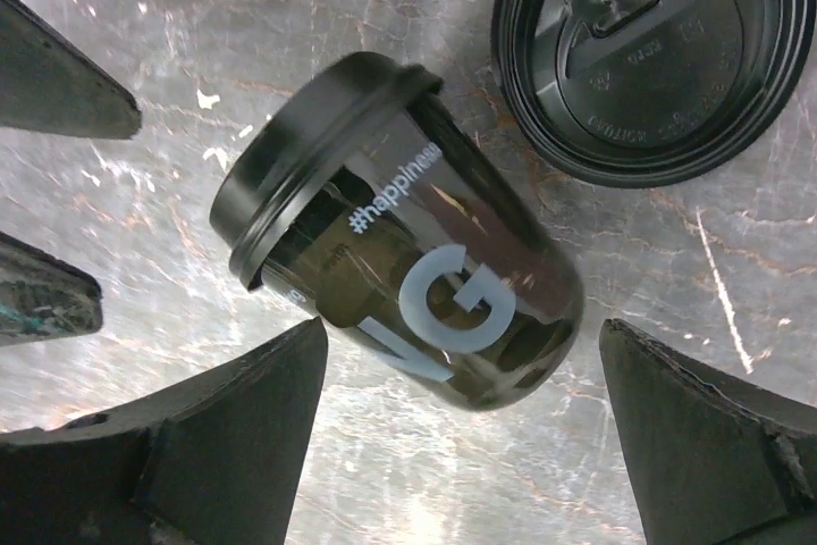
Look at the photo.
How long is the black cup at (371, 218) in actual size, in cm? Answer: Measured end to end, the black cup at (371, 218) is approximately 10.7 cm.
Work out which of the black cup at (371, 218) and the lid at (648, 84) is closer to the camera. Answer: Comparing how far the black cup at (371, 218) and the lid at (648, 84) are from the camera, the nearer is the black cup.
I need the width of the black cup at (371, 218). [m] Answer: Side to side, the width of the black cup at (371, 218) is about 0.067 m.
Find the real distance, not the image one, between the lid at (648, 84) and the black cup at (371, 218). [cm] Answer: The segment joining the lid at (648, 84) and the black cup at (371, 218) has a length of 10.6 cm.
